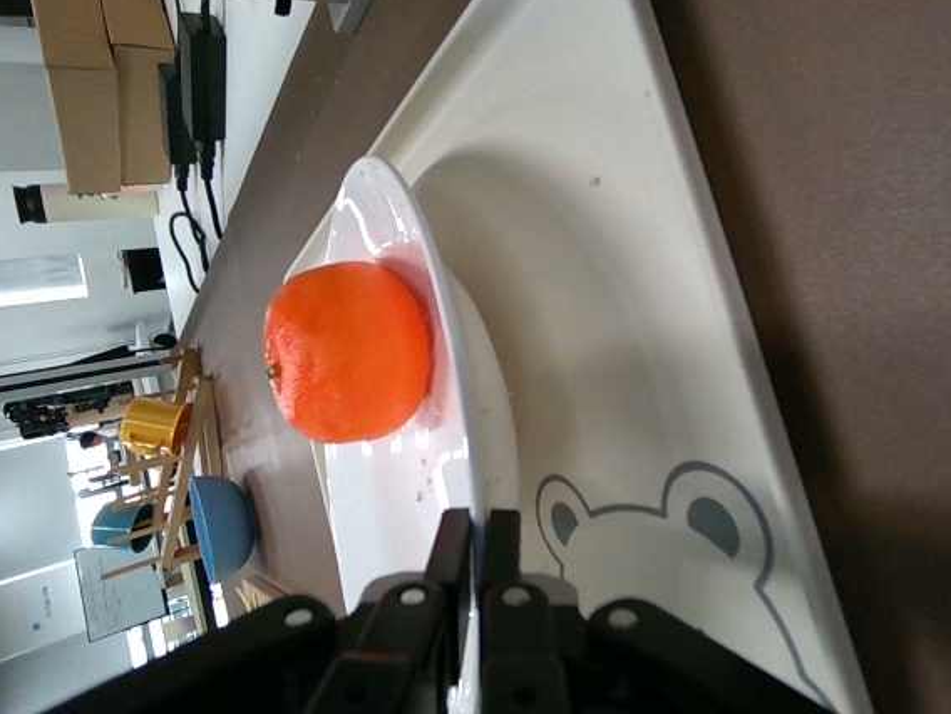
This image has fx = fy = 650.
What gripper opening do I need for the orange? No need to be exact. Answer: About 6 cm across.
From the camera, how far is the orange? No need to be exact. Answer: 21 cm or so.
